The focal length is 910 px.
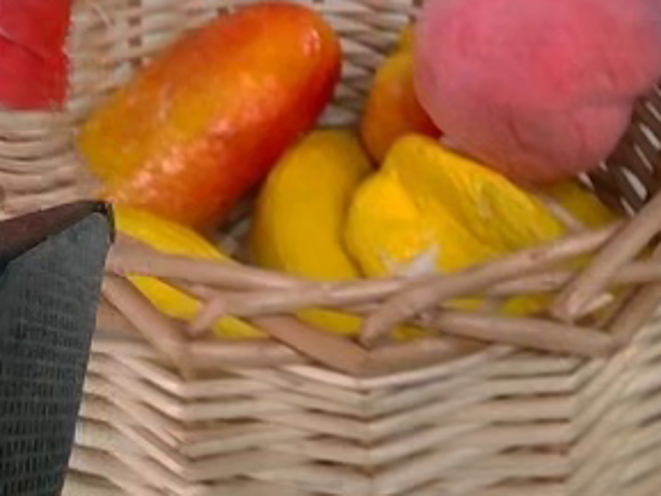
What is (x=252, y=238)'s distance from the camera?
25.9 cm

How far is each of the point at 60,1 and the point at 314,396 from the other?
0.072m

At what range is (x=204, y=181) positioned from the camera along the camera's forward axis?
255mm

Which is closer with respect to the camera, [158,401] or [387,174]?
[158,401]

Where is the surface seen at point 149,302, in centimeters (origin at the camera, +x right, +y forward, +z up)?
(-2.9, 14.6, -0.9)

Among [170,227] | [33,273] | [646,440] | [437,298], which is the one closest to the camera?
[33,273]

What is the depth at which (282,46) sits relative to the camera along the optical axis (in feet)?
0.887

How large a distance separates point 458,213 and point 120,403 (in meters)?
0.105

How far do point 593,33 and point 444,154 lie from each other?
0.053m

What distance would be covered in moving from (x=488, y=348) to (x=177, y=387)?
0.050 metres

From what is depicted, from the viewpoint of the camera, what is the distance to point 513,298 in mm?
146

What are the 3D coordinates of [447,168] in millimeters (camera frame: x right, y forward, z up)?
(30, 236, 21)

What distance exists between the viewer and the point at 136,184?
24.7cm

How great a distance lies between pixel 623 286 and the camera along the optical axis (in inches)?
5.97

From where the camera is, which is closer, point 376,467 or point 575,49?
point 376,467

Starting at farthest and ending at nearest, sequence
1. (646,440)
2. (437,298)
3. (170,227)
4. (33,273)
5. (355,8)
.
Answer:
(355,8) > (170,227) > (646,440) > (437,298) > (33,273)

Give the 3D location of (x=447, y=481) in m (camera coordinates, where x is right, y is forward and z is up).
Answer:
(0.021, 0.164, -0.041)

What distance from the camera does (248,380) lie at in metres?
0.146

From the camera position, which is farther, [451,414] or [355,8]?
[355,8]

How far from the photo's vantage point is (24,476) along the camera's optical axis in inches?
3.05

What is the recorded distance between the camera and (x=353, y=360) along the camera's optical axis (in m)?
0.140

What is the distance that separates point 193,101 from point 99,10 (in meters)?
0.041

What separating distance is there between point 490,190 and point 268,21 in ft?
0.302
